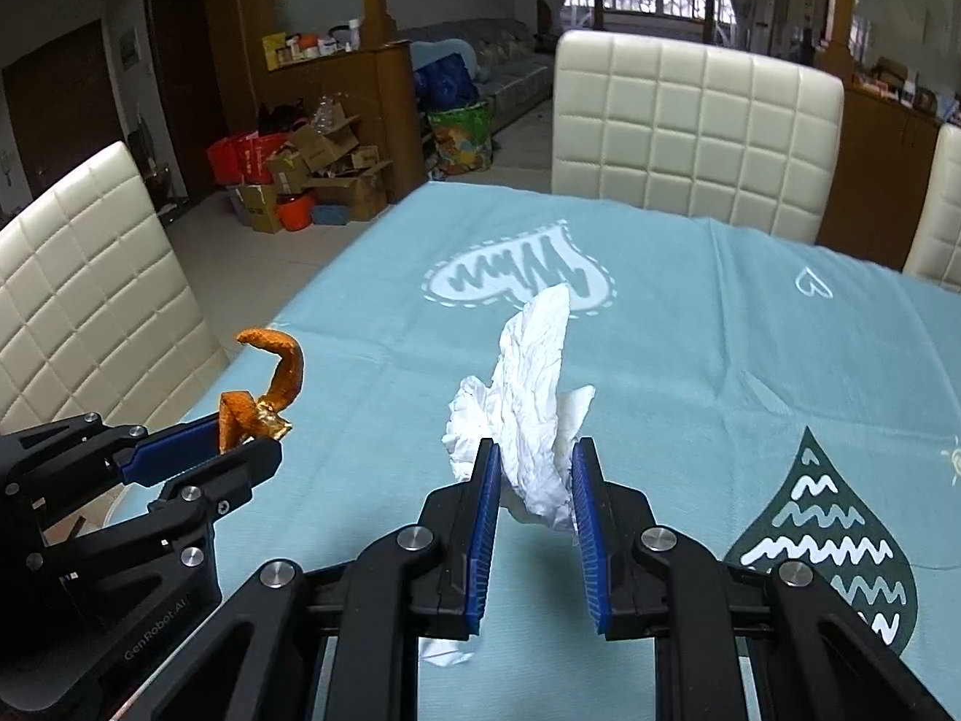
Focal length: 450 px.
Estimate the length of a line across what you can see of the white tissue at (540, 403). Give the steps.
Actual size ≈ 4.3 cm
Edge pixels: (459, 390), (587, 411)
Apparent size = √((587 - 459)² + (411 - 390)²) = 130 px
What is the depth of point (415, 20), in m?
2.959
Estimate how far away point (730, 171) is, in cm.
53.1
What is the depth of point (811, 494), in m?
0.233
